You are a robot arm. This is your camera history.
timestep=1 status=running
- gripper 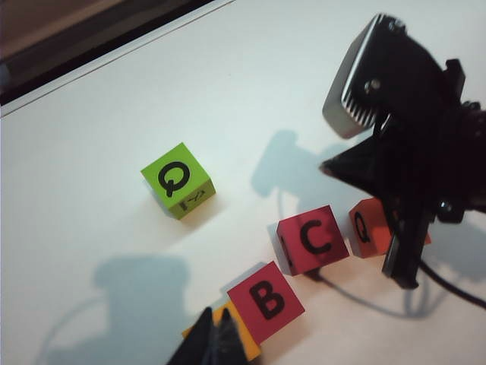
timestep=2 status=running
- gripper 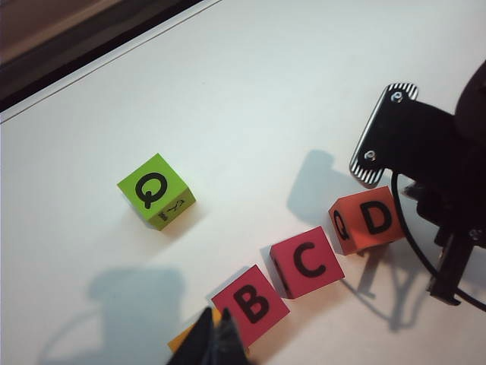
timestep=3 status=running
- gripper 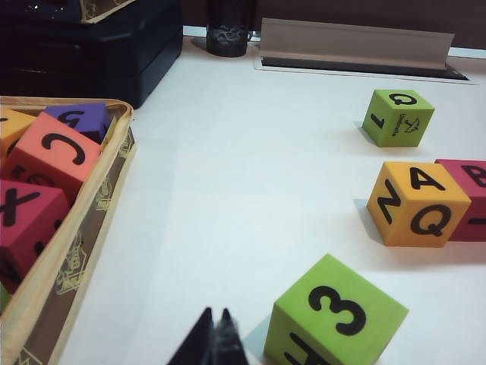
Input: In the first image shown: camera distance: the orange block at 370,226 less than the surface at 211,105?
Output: yes
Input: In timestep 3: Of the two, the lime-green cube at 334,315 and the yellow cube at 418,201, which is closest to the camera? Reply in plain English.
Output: Measured from the camera, the closer of the lime-green cube at 334,315 and the yellow cube at 418,201 is the lime-green cube.
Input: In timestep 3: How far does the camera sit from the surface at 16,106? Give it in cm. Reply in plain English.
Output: The surface at 16,106 lies at roughly 32.9 cm from the camera.
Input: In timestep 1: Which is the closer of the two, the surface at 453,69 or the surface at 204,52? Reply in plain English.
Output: Of the surface at 453,69 and the surface at 204,52, the one in front from the camera's view is the surface at 453,69.
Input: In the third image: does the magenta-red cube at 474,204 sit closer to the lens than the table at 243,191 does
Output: yes
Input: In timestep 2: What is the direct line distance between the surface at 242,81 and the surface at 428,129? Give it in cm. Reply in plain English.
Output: A straight line from the surface at 242,81 to the surface at 428,129 would be 26.4 cm long.
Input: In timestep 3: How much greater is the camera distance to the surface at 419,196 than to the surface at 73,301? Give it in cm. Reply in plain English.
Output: The additional distance from the camera to the surface at 419,196, beyond the surface at 73,301, is 4.1 cm.
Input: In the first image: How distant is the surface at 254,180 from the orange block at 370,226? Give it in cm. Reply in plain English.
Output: A straight line from the orange block at 370,226 to the surface at 254,180 would be 13.5 cm long.
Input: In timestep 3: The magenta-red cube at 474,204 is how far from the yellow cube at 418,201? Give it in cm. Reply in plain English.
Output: As the crow flies, the yellow cube at 418,201 to the magenta-red cube at 474,204 is 5.2 cm.
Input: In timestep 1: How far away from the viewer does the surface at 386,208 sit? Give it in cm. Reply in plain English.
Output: Looking through the camera, the surface at 386,208 is about 22.8 cm away.
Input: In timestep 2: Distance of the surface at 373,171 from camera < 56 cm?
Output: yes
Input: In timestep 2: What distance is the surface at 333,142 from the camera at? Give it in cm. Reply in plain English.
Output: In camera coordinates, the surface at 333,142 has a depth of 40.8 cm.
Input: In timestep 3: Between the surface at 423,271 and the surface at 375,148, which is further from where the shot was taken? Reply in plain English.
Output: Of the two, the surface at 375,148 and the surface at 423,271, the farther is the surface at 375,148.
